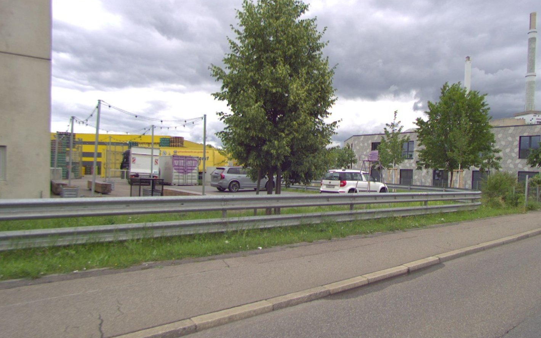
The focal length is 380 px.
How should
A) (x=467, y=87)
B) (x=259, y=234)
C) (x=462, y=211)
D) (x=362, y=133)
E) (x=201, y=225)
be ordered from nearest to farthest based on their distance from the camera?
1. (x=201, y=225)
2. (x=259, y=234)
3. (x=462, y=211)
4. (x=467, y=87)
5. (x=362, y=133)

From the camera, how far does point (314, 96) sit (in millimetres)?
9690

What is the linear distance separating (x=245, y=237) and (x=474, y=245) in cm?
492

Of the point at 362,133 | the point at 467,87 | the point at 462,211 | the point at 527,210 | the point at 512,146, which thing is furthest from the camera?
the point at 362,133

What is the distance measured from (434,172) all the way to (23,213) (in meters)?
49.8

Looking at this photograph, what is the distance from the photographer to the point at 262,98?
9.64 metres

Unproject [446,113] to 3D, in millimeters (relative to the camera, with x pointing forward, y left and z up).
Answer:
(27564, -13069, 3947)

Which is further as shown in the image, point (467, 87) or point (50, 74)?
point (467, 87)

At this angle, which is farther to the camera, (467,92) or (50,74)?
(467,92)

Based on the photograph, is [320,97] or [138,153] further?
[138,153]

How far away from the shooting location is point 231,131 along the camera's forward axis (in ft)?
29.4

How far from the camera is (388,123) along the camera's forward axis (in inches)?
950

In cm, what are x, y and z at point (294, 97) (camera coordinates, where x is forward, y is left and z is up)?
(887, -57, 160)

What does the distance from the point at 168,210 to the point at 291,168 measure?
3.88 meters

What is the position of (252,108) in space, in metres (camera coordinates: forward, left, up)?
(8.82, 0.40, 1.34)

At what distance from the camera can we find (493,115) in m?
26.6

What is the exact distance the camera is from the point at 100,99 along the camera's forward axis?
10666mm

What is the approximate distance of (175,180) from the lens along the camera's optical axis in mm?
34194

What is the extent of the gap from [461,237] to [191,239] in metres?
6.25

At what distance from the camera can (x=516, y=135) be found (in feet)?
136

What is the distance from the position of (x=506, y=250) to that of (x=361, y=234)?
3091 millimetres

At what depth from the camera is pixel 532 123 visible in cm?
4019

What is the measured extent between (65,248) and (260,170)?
18.1ft
